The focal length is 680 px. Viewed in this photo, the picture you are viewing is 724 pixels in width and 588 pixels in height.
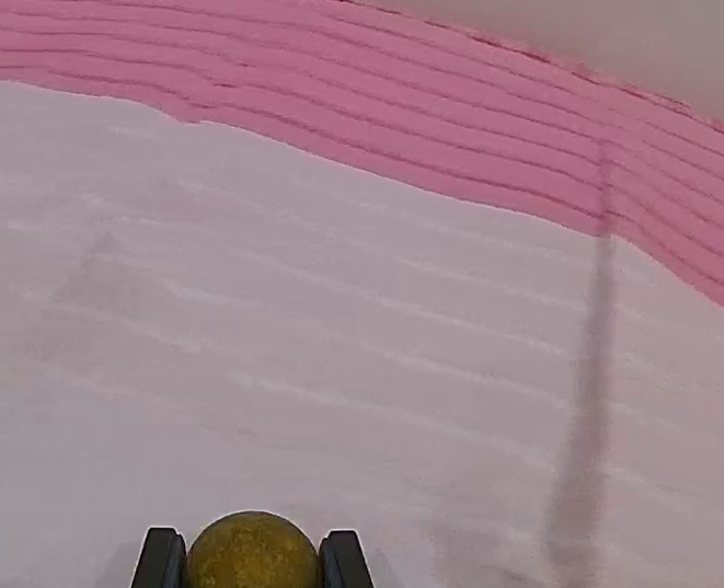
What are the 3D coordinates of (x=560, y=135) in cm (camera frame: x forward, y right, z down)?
(28.8, 9.1, -7.2)

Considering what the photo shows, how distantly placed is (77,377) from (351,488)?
7.4cm

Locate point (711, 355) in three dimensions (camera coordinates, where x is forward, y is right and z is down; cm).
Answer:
(20.5, 12.0, 1.7)

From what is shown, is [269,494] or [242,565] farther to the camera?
[269,494]

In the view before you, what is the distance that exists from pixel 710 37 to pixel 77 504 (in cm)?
35.7

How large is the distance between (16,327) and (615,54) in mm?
318

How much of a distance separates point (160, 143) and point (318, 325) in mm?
103

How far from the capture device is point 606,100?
0.321m

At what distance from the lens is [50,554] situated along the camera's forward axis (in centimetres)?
12.2

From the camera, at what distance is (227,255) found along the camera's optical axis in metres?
0.199

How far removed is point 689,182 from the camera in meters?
0.283

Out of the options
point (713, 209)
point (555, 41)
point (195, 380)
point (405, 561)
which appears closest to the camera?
point (405, 561)

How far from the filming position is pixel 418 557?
135 millimetres

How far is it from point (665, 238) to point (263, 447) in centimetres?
18.5

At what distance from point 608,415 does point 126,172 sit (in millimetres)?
174

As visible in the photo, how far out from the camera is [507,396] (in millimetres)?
178

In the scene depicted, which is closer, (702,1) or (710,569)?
(710,569)

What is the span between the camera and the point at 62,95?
0.831ft

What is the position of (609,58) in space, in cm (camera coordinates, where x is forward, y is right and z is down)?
(33.2, 13.8, -12.9)

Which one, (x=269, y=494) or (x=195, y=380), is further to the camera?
(x=195, y=380)

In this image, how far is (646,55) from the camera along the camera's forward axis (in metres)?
0.324

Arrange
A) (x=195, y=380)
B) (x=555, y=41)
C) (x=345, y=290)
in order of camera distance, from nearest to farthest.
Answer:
(x=195, y=380) → (x=345, y=290) → (x=555, y=41)

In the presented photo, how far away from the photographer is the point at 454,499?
150 mm
